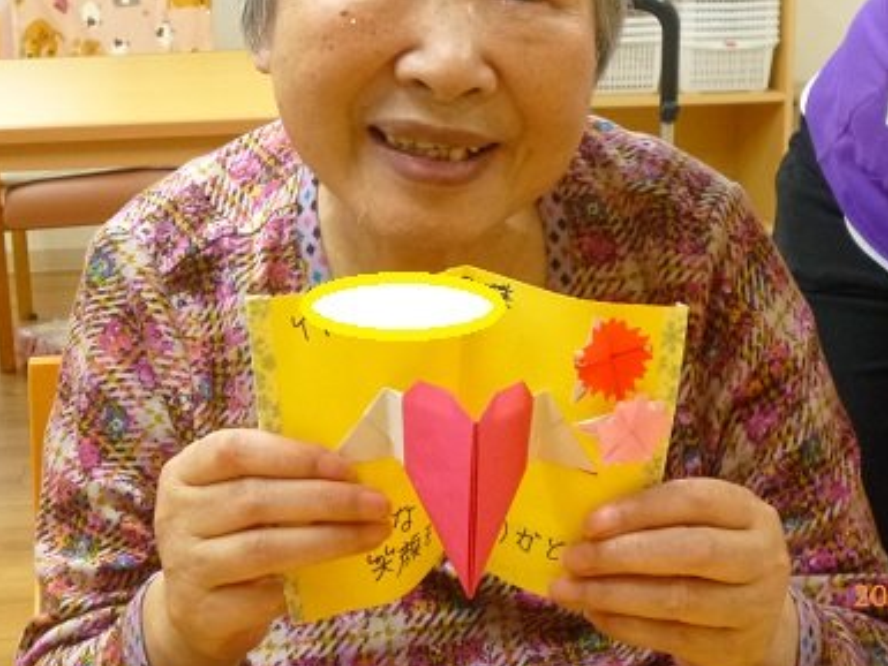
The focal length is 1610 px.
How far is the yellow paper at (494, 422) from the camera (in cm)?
62.0
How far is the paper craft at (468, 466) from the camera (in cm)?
62.0
